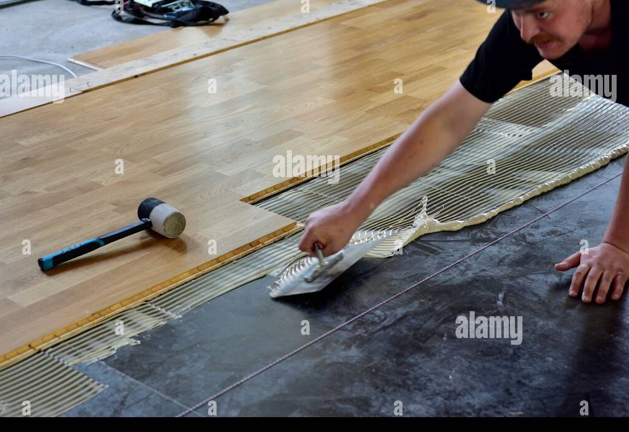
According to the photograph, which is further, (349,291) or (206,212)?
(206,212)

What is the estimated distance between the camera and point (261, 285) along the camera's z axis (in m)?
2.28

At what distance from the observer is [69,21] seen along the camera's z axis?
15.8 feet

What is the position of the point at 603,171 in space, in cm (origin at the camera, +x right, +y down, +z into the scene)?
(94, -14, 282)

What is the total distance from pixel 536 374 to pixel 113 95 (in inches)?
94.4

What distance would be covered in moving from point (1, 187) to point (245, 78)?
1304 millimetres

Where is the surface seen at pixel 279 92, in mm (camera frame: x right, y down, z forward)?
(-146, -519, 3626)

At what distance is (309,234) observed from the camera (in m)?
2.06

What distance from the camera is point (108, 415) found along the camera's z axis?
1.79 meters

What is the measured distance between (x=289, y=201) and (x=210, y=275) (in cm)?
51

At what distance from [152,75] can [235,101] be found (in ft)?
1.78

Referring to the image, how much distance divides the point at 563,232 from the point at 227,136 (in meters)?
1.33

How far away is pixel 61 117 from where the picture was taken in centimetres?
344

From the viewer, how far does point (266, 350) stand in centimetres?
198

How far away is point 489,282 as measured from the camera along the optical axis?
222 centimetres

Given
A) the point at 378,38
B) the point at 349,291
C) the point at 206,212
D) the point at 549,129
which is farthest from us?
the point at 378,38

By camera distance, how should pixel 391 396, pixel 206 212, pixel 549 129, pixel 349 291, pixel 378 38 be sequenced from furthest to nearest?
pixel 378 38, pixel 549 129, pixel 206 212, pixel 349 291, pixel 391 396

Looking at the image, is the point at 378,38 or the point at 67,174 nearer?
the point at 67,174

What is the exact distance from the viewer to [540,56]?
2.03m

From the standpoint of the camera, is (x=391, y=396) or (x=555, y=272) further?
(x=555, y=272)

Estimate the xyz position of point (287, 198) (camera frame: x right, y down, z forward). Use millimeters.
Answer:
(-85, -57, 2774)

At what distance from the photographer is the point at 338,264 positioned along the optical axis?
2239mm

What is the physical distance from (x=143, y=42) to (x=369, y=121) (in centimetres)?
157
